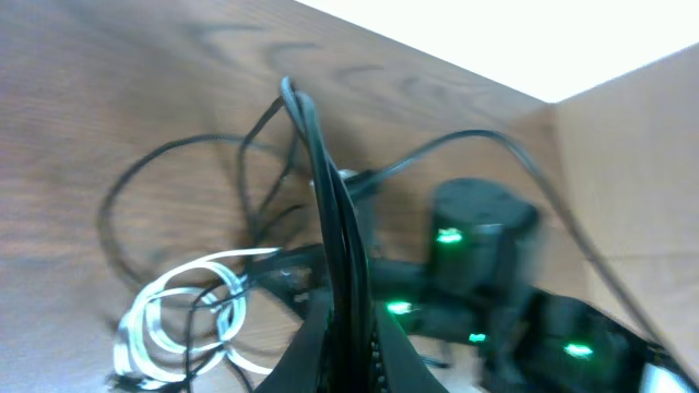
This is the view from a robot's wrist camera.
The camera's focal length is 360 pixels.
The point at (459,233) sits 8 in from the camera.
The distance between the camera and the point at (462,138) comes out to 26 in.
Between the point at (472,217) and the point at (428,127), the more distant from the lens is the point at (428,127).
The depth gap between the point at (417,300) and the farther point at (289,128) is 7 in.
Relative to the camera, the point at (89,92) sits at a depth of 13 in.
